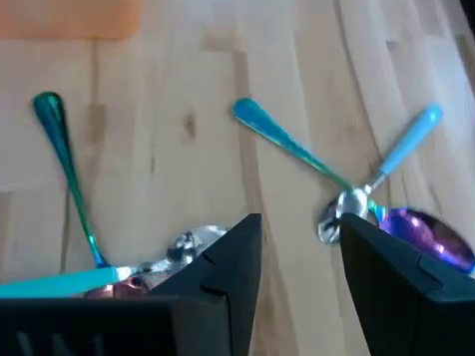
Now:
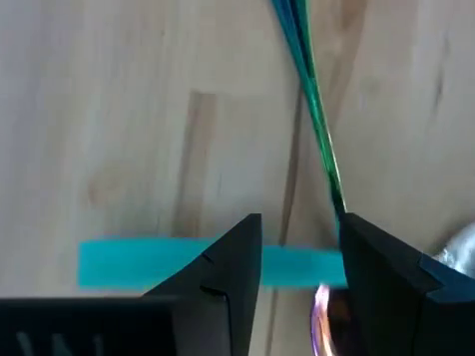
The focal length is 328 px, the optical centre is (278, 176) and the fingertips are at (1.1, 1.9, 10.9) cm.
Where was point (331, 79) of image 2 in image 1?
[89, 170]
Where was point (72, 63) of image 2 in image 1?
out of view
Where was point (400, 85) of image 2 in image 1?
[130, 167]
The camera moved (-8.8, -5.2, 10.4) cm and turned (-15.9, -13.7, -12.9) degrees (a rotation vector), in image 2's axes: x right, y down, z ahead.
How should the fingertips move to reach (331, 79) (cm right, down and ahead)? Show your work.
Match in image 1: (89, 170)
Lens distortion: small
With the camera's turn undone = (89, 170) rotated by (15.9, 13.7, 12.9) degrees = (190, 49)
Parallax in x = 190 − 331 = -141 px
Pixels from centre = 190 − 278 = -88 px
Depth = (focal length × move right − pixels from centre × move ahead) / parallax = (328 × (-8.8) − (-88) × 10.4) / (-141) = (-2886.4 − (-915.2)) / (-141) = -1971.2 / (-141) = 14.0 cm
Right of the camera = (x − centre x) × depth / focal length = (331 − 278) × 14.0 / 328 = 2.3 cm
Down from the camera = (y − centre y) × depth / focal length = (79 − 176) × 14.0 / 328 = -4.1 cm
Offset = (right, down, depth) − fingertips = (2.3, -4.1, 14.0) − (1.1, 1.9, 10.9) = (1.2, -6.0, 3.1) cm
Between the fingers? no
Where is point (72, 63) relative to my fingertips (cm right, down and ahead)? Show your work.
Match in image 1: out of view, so can't triangulate
Depth ≈ 13.6 cm
Right of the camera ≈ -8.7 cm
Down from the camera ≈ -4.8 cm
Offset = (right, down, depth) − fingertips = (-8.7, -4.8, 13.6) − (1.1, 1.9, 10.9) = (-9.8, -6.7, 2.7) cm
Between the fingers? no
